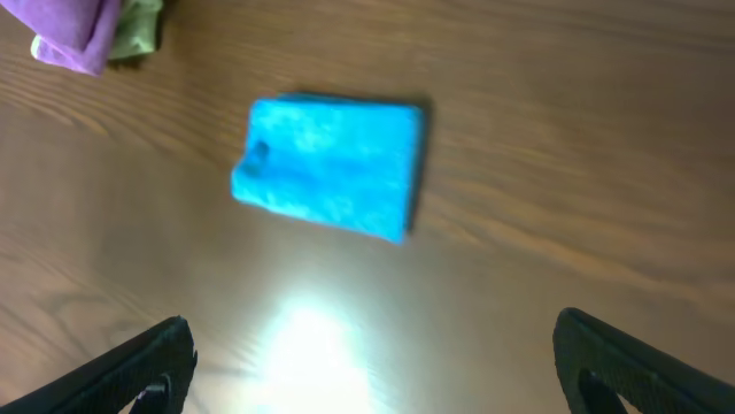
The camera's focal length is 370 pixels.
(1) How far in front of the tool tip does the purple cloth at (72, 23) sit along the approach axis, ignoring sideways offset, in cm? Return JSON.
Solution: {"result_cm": 33.3}
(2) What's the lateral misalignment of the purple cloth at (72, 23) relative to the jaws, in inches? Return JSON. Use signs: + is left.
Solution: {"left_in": 11.5}
